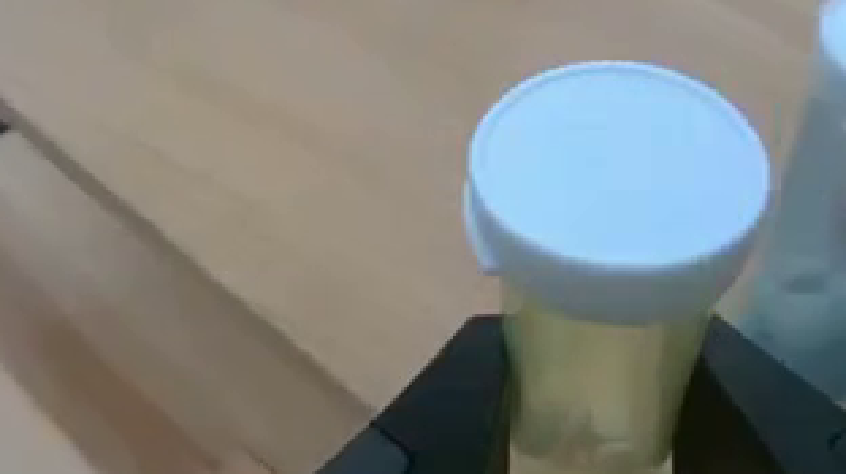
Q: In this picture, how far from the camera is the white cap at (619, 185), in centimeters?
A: Maybe 7.5 cm.
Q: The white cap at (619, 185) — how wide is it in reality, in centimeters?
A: 2.5 cm or so.
